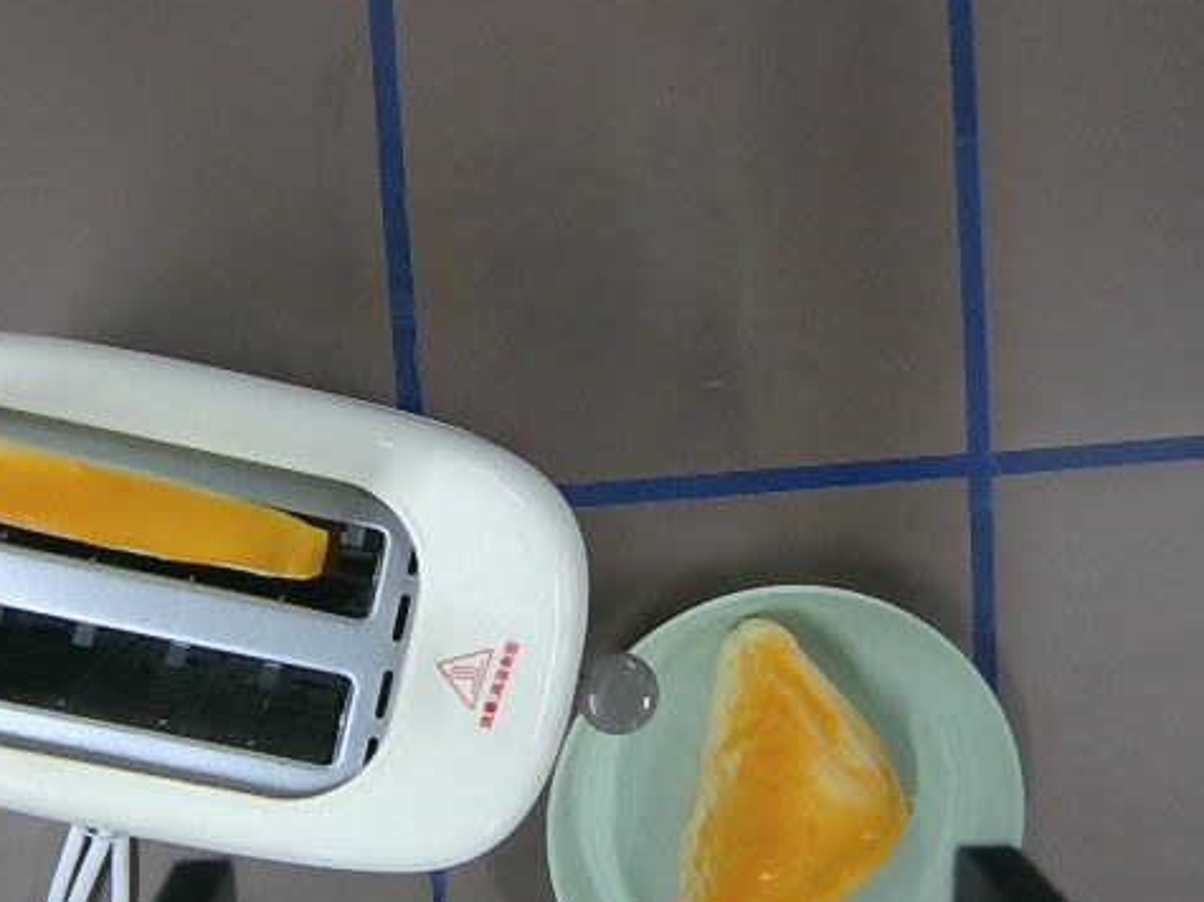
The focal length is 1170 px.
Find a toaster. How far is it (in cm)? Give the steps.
Position in the image: (361, 715)
Edge pixels: (132, 835), (223, 370)
Size in pixels = sqrt((223 - 132)**2 + (835 - 370)**2) = 474 px
Physical size ~ 13.1 cm
Distance = focal length * physical size / size in pixels = 1170 * 13.1 / 474 = 32.3 cm
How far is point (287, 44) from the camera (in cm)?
47.0
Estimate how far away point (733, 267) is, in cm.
48.7
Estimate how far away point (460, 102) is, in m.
0.476
